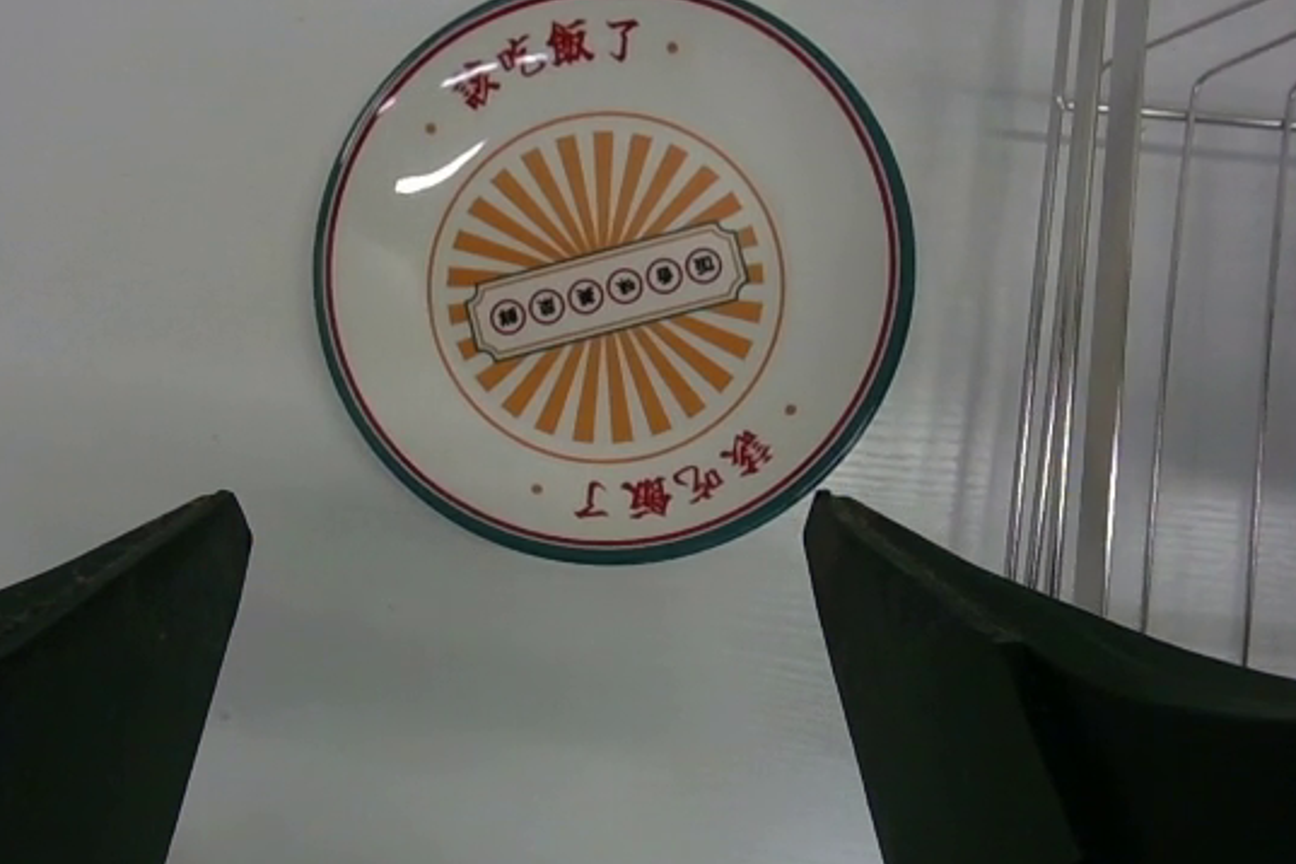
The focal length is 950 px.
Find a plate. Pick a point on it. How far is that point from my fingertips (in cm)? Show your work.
Where the fingertips would meet: at (521, 514), depth ≈ 14.9 cm
Plate: at (616, 240), depth ≈ 33.3 cm
Forward = object depth - fingertip depth = 33.3 - 14.9 = 18.4 cm
Right of the fingertips ≈ 2.5 cm
Down from the fingertips ≈ -7.4 cm
Total distance = sqrt(forward^2 + right^2 + down^2) = sqrt(18.4^2 + 2.5^2 + (-7.4)^2) = 20.0 cm
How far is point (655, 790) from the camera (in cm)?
31.9
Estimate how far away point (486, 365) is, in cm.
33.3
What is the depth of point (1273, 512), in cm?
31.0
